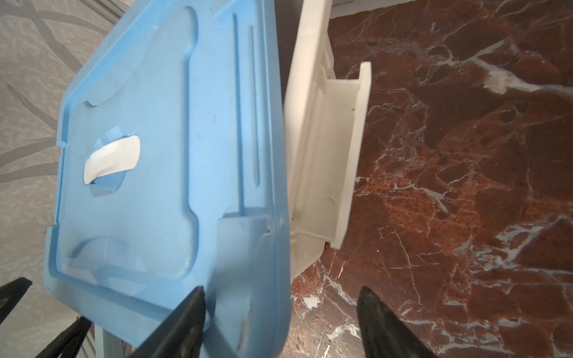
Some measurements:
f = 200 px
What distance is the blue lid from the robot's fingertips?

6.8 centimeters, roughly.

